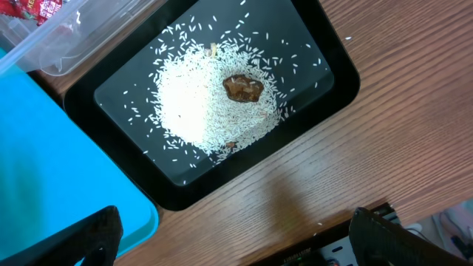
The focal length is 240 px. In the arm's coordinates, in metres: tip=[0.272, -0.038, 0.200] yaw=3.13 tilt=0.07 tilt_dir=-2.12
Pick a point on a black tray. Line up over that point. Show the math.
Black tray: at (174, 194)
Spot straight below the gripper: (229, 98)
Gap right in the image ≈ -0.074 m
Gap up in the image ≈ -0.131 m
Image right, in the arm's axes = (cos(yaw), sin(yaw)) = (cos(3.13), sin(3.13)) = (-1.000, 0.012)
Image up, in the arm's axes = (-sin(yaw), cos(yaw)) = (-0.012, -1.000)
Move = gap right × image right + gap up × image up = -0.074 × (-1.000, 0.012) + (-0.131) × (-0.012, -1.000) = (0.076, 0.130) m
Target = tip + move = (0.272, -0.038) + (0.076, 0.130) = (0.348, 0.092) m
Length of the move = √(0.076² + 0.130²) = 0.151 m
Lined up already (within 0.02 m)? 0.151 ≥ 0.02, so no
